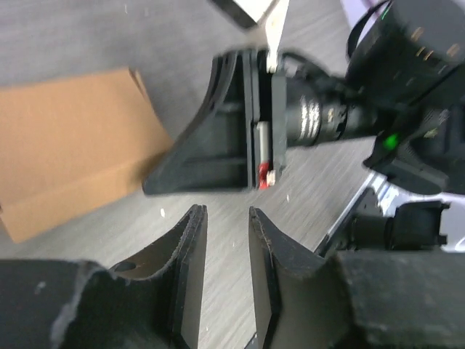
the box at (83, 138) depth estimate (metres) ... 0.202
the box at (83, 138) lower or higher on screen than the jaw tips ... higher
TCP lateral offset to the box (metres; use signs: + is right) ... -0.103
